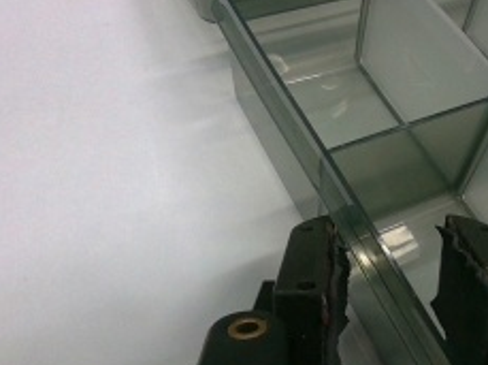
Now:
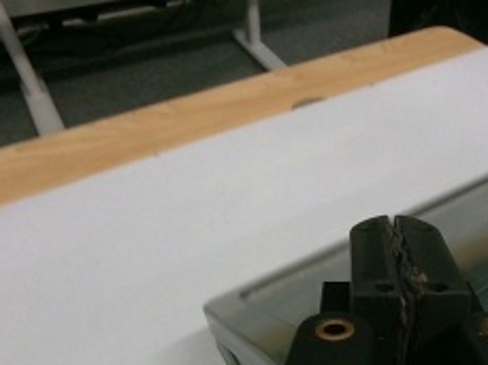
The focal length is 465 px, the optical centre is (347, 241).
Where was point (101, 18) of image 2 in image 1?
out of view
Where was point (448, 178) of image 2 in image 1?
out of view
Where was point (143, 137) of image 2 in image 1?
out of view
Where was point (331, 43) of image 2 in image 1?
out of view
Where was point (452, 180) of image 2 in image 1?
out of view
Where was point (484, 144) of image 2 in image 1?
out of view
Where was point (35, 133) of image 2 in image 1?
out of view
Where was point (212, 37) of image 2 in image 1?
out of view
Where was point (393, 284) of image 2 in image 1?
on the gripper
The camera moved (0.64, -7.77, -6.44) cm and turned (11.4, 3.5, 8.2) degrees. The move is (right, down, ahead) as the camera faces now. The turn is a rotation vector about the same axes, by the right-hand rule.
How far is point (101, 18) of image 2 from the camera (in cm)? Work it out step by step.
In image 1: out of view, so can't triangulate
Depth ≈ 179.9 cm
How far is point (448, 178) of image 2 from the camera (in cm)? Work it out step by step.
In image 1: out of view, so can't triangulate
Depth ≈ 33.8 cm
